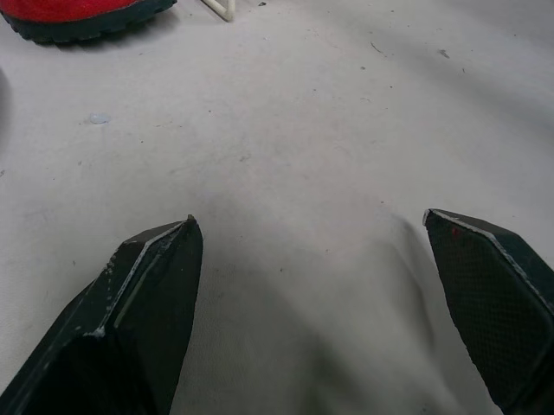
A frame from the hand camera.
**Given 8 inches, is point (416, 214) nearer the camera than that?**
Yes.

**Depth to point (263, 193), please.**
Approx. 117 millimeters.

